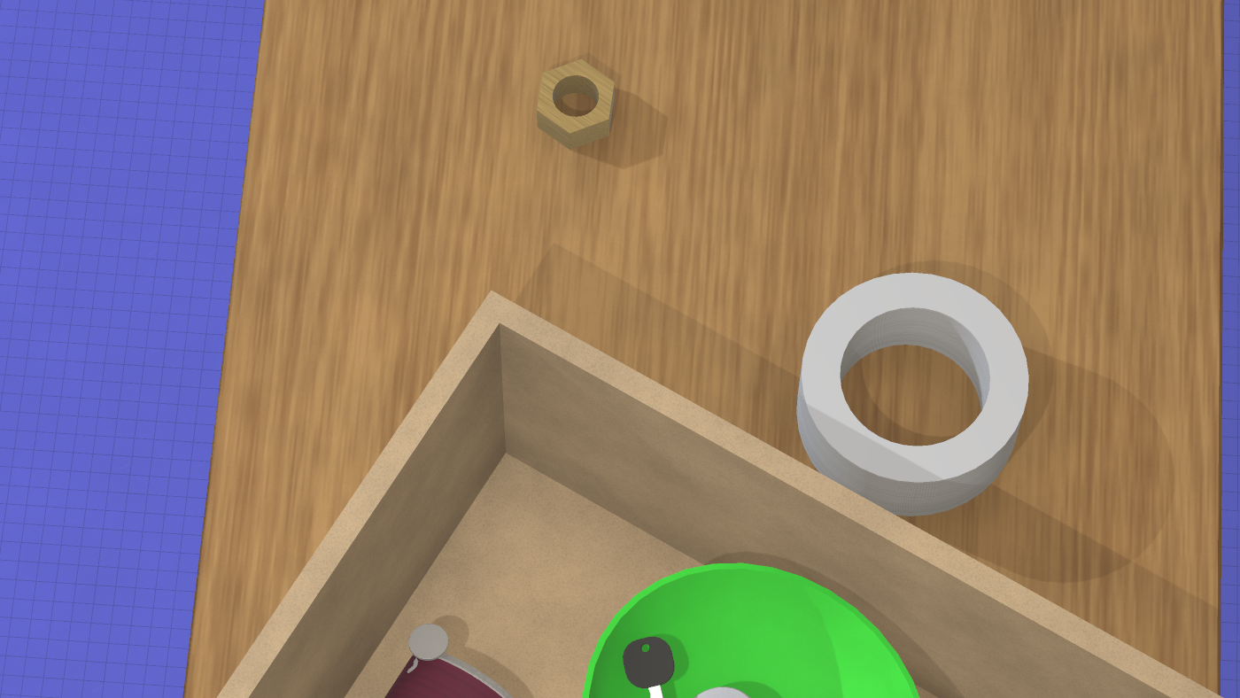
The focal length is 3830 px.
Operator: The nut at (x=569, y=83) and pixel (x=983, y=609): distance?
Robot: 1.4 feet
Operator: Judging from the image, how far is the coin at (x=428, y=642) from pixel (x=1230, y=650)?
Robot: 3.6 feet
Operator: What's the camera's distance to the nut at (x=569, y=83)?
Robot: 6.7 feet
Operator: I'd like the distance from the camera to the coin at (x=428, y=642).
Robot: 6.1 feet
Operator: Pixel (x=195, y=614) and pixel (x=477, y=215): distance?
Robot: 0.9 feet
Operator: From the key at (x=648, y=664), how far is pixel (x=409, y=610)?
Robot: 0.6 feet
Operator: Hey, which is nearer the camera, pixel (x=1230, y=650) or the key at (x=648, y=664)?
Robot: The key at (x=648, y=664)
